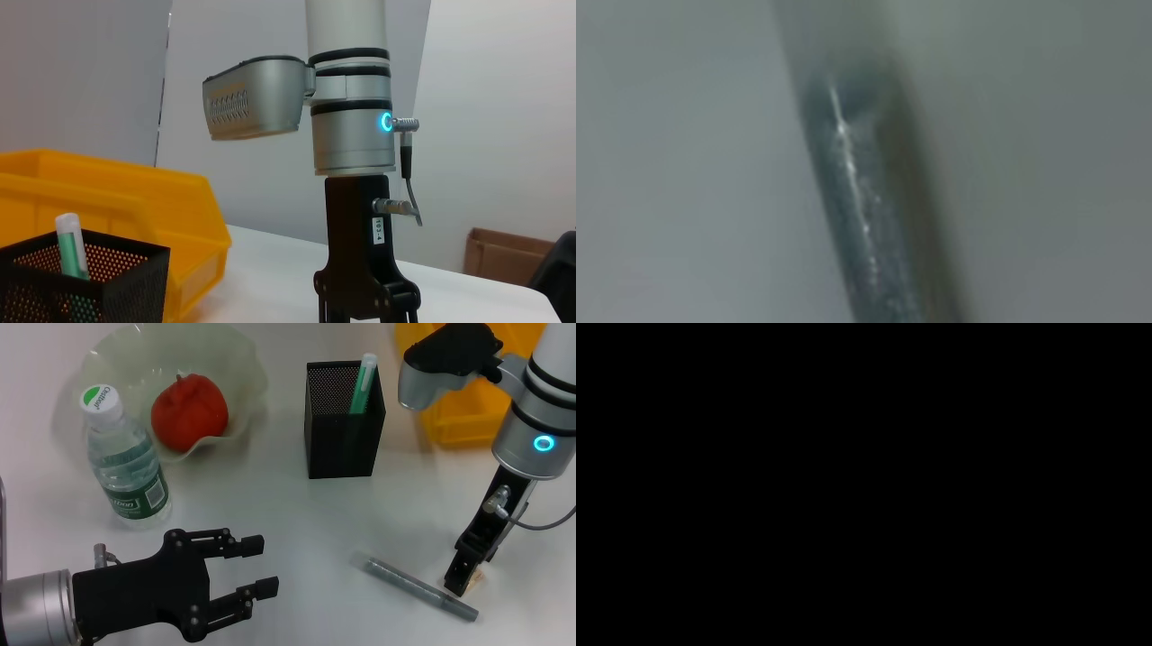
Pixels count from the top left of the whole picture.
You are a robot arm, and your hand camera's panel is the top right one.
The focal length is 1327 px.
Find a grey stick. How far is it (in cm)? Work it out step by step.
Pixel: (889, 300)
Edge pixels: (853, 320), (953, 295)
Size in pixels = sqrt((953 - 853)**2 + (320 - 295)**2) = 103 px
True size ~ 1.5 cm
Distance from the camera = focal length * true size / size in pixels = 1327 * 1.5 / 103 = 19.3 cm
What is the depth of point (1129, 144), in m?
0.191
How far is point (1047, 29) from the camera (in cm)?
19.2
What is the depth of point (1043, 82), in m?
0.193
